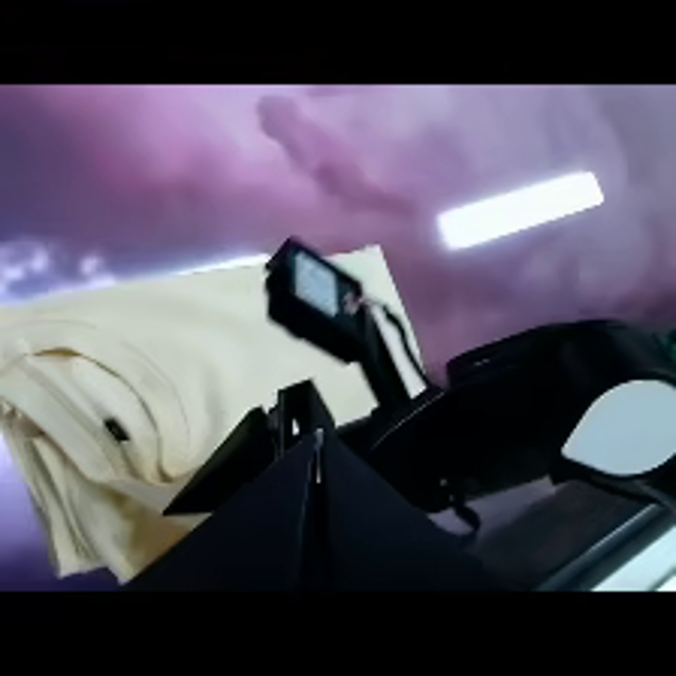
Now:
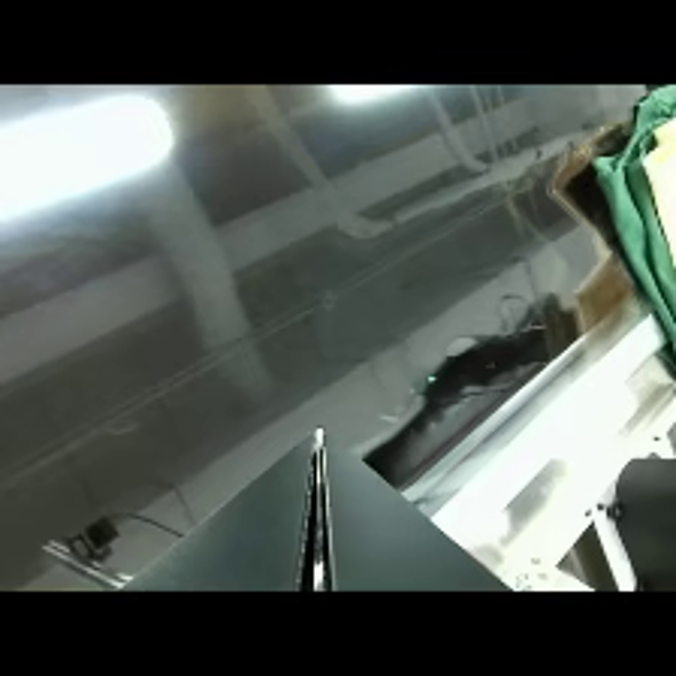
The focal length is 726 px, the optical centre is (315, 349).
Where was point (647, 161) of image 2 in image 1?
out of view
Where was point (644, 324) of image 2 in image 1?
out of view
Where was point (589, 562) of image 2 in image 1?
out of view
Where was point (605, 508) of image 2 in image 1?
out of view
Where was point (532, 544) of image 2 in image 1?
out of view
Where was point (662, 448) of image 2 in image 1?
out of view
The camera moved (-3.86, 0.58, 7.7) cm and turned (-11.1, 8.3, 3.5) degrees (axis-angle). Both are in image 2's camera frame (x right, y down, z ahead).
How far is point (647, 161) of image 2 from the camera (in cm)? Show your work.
In image 1: out of view, so can't triangulate
Estimated depth ≈ 75.4 cm
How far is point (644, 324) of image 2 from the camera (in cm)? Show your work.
In image 1: out of view, so can't triangulate
Estimated depth ≈ 81.4 cm
